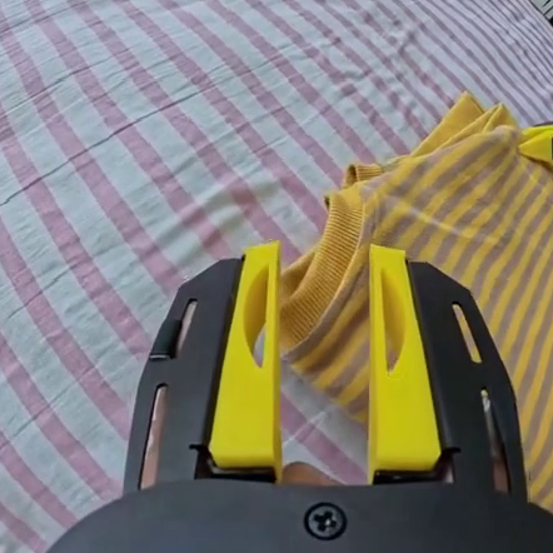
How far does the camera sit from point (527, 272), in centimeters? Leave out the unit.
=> 25.3
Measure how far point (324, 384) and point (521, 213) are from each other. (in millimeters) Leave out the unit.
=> 235
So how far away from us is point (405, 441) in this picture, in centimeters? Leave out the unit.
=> 6.6
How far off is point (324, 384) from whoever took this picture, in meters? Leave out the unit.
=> 0.211
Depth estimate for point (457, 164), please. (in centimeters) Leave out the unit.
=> 25.6
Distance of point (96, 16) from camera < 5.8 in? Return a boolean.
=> false
